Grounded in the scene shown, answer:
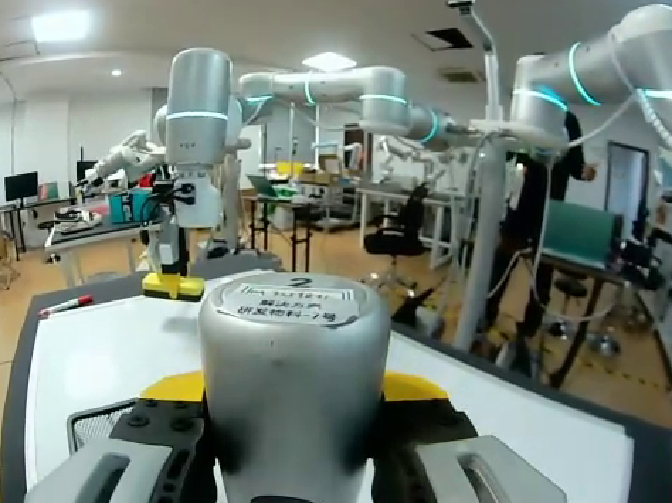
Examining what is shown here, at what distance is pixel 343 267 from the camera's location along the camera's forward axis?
3.158 meters

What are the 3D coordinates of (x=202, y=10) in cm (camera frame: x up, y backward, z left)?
(239.5, -202.1, 123.2)

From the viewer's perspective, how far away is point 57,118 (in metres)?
2.707

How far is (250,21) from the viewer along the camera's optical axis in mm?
2437

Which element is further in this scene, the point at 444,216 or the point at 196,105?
the point at 444,216

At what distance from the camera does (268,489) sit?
0.212 feet

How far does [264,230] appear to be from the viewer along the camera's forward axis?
114.17 inches

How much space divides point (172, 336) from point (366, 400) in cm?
47.7

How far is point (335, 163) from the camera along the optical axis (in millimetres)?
4407

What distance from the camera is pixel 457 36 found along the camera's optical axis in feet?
8.172

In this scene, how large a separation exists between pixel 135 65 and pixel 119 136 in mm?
1336

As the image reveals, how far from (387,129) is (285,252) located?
283.0 cm

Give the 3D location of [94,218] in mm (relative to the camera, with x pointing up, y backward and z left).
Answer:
(171, -1219, 1284)

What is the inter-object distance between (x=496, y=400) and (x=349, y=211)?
463.3 cm

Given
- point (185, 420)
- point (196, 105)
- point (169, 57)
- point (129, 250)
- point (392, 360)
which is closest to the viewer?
point (185, 420)

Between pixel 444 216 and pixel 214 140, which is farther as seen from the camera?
pixel 444 216

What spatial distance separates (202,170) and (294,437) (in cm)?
42.7

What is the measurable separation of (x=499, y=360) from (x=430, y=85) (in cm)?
477.2

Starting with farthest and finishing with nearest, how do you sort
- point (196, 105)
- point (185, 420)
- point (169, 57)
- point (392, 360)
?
point (169, 57)
point (392, 360)
point (196, 105)
point (185, 420)

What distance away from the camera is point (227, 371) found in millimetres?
64

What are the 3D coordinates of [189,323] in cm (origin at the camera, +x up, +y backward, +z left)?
(-13.4, -48.8, 26.3)

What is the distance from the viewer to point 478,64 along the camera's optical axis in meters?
3.146

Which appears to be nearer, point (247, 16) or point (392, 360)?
point (392, 360)
